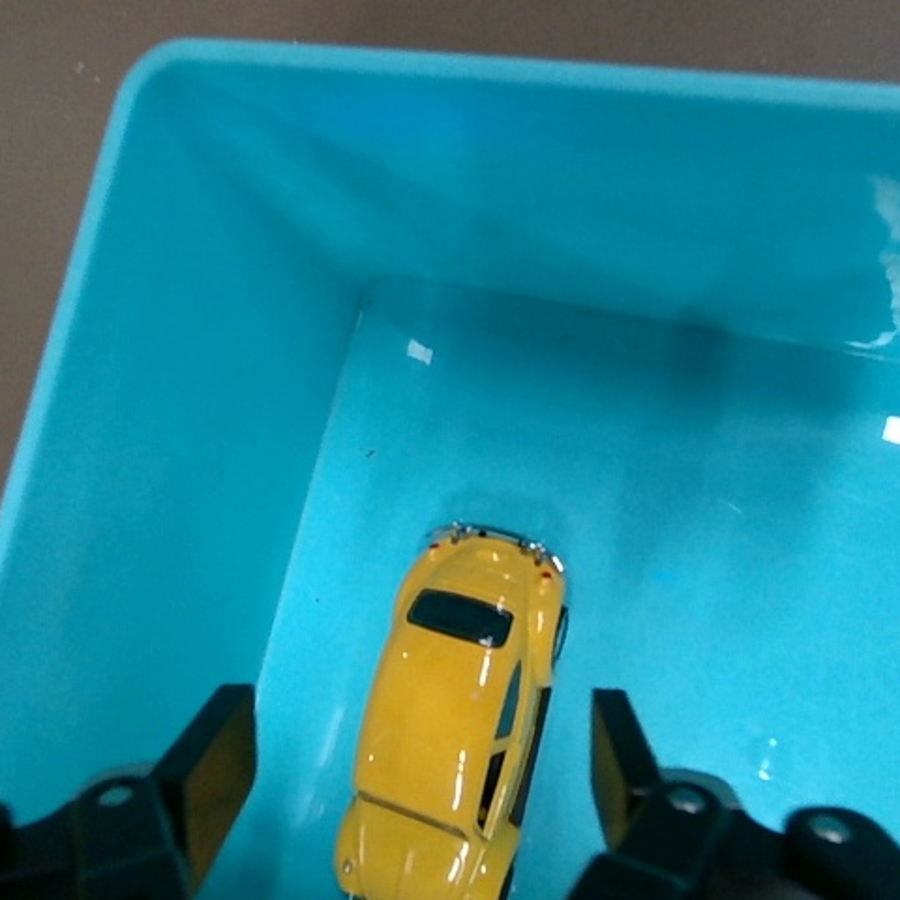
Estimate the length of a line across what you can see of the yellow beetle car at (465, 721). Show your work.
Actual size ≈ 4.6 cm
Endpoints: (371, 701), (539, 738)
Size in the image = √((539 − 371)² + (738 − 701)²) = 172 px
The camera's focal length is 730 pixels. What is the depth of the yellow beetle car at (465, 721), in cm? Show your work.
Depth = focal length × actual size ÷ size in the image = 730 × 4.6 ÷ 172 = 19.5 cm
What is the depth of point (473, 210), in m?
0.173
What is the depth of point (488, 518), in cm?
21.3
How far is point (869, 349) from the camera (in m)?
0.187
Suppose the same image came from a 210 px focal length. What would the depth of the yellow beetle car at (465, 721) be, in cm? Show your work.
Depth = focal length × actual size ÷ size in the image = 210 × 4.6 ÷ 172 = 5.6 cm
